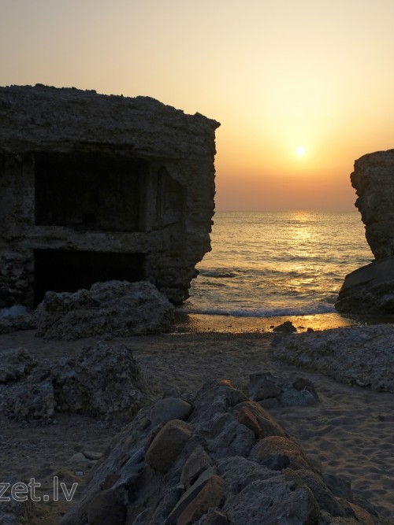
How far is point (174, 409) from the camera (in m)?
3.379
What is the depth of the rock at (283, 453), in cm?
254.3
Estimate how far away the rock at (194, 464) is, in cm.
254.7
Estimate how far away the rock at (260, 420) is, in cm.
299.2
